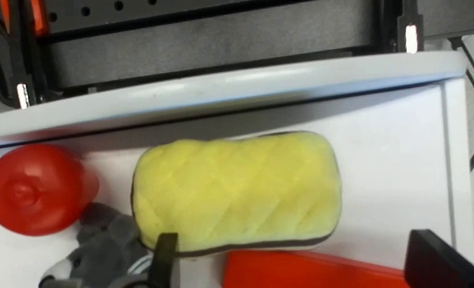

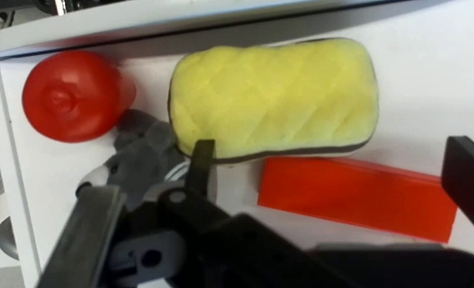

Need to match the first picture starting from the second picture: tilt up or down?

up

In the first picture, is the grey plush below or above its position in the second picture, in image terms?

below

